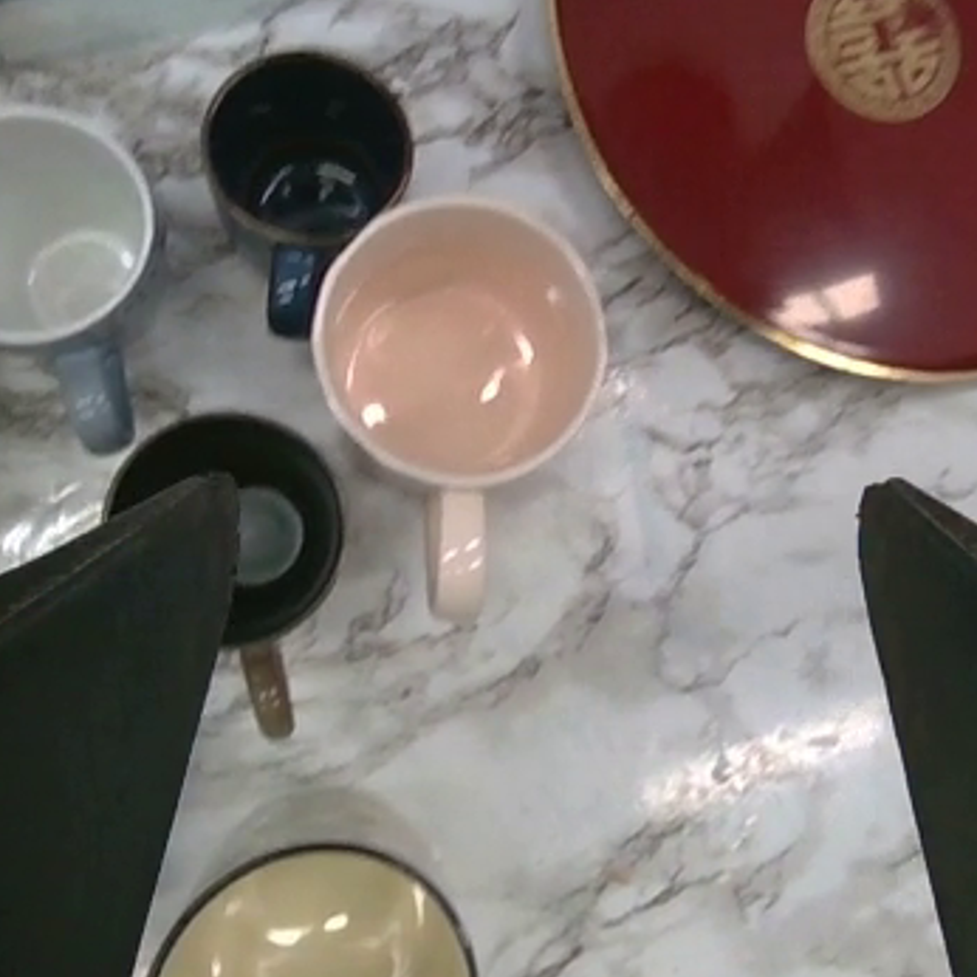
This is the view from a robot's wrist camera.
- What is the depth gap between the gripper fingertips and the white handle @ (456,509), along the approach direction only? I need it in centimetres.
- about 9.7 centimetres
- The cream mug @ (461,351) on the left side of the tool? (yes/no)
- yes
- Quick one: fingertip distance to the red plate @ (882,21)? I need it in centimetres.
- about 38.9 centimetres
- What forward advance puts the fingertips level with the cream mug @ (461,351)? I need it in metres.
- about 0.189 metres
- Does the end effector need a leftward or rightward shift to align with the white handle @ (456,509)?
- left
